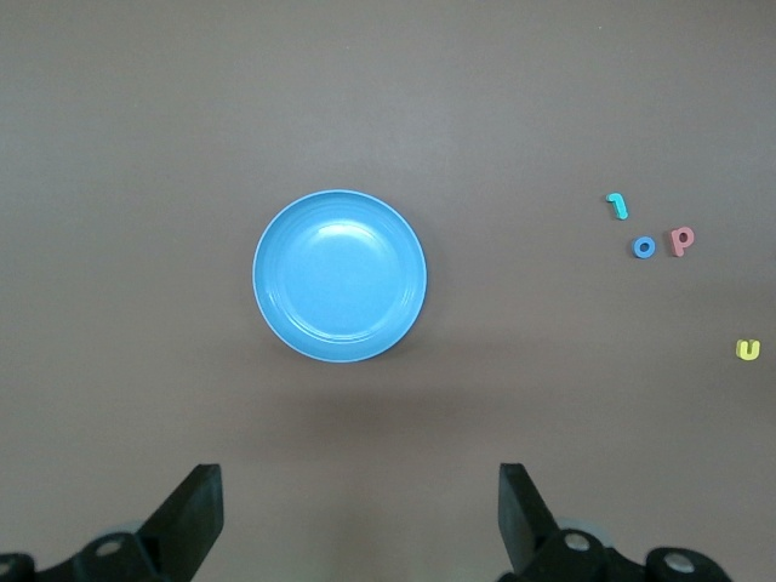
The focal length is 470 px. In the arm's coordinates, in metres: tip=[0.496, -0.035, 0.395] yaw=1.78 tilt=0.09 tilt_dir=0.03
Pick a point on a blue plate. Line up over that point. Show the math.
Blue plate: pixel (337, 263)
Spot straight below the gripper: (388, 289)
Error right in the image ≈ -0.059 m
Error up in the image ≈ 0.031 m
Image right, in the arm's axes = (cos(yaw), sin(yaw)) = (cos(1.78), sin(1.78)) = (-0.208, 0.978)
Image up, in the arm's axes = (-sin(yaw), cos(yaw)) = (-0.978, -0.208)
Move = error right × image right + error up × image up = -0.059 × (-0.208, 0.978) + 0.031 × (-0.978, -0.208) = (-0.018, -0.064) m
Target = tip + move = (0.496, -0.035) + (-0.018, -0.064) = (0.478, -0.099) m
Distance to move = √((-0.018)² + (-0.064)²) = 0.066 m
Already lined up (within 0.02 m)? 0.066 ≥ 0.02, so no
